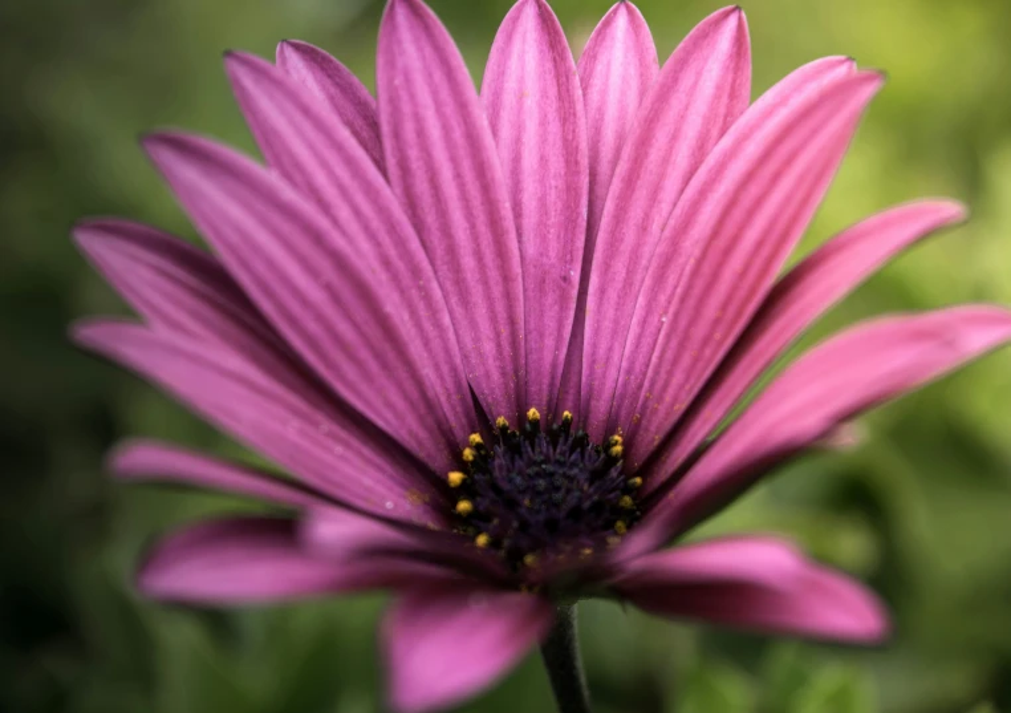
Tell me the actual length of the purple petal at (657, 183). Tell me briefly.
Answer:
around 2.9 centimeters
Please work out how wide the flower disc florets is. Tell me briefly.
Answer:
Around 1.3 centimeters across.
